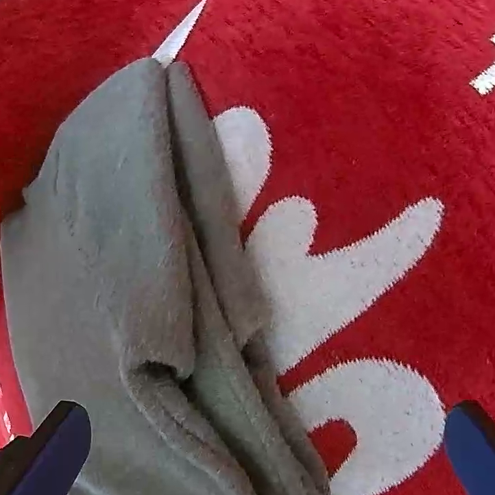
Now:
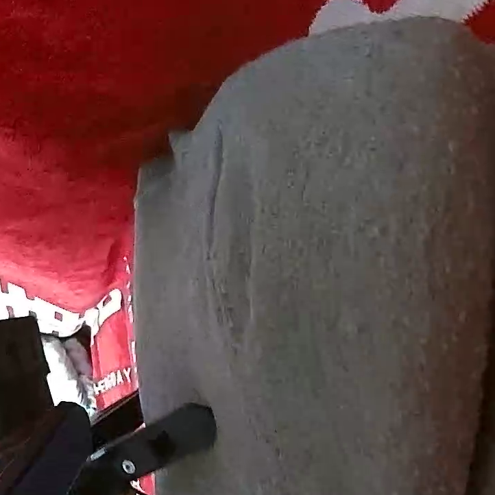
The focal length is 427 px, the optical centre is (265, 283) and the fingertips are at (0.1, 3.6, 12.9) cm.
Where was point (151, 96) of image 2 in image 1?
[14, 152]
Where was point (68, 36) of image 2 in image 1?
out of view
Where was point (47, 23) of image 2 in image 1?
out of view
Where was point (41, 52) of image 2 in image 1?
out of view
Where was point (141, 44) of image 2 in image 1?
[13, 115]
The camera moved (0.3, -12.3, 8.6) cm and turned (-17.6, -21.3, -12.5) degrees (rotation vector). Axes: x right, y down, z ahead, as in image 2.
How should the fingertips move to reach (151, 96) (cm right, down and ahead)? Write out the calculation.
Match in image 1: (14, 152)
Lens distortion: too large to triangulate
Depth by eye ≈ 19.1 cm
Right of the camera ≈ -5.7 cm
Down from the camera ≈ -9.3 cm
Offset = (right, down, depth) − fingertips = (-5.7, -9.3, 19.1) − (0.1, 3.6, 12.9) = (-5.8, -12.9, 6.2) cm
If I closed now, would that point be between the fingertips? no
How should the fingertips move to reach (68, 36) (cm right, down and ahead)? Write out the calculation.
Match in image 1: out of view, so can't triangulate
Depth by eye ≈ 14.0 cm
Right of the camera ≈ -8.1 cm
Down from the camera ≈ -10.2 cm
Offset = (right, down, depth) − fingertips = (-8.1, -10.2, 14.0) − (0.1, 3.6, 12.9) = (-8.2, -13.8, 1.1) cm
If I closed now, would that point be between the fingertips? no
